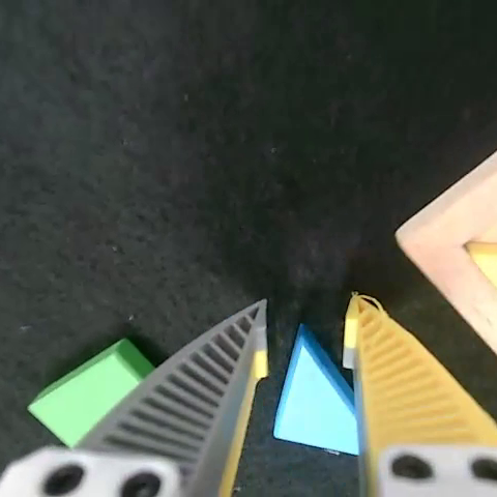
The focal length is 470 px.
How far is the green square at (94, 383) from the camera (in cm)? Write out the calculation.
Physical size ≈ 3.3 cm
Endpoints: (48, 428), (133, 346)
Apparent size = sqrt((133 - 48)^2 + (428 - 346)^2) = 118 px
Distance = focal length * physical size / apparent size = 470 * 3.3 / 118 = 13.1 cm
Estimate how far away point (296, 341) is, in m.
0.125
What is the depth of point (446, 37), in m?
0.096
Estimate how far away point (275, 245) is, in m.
0.116
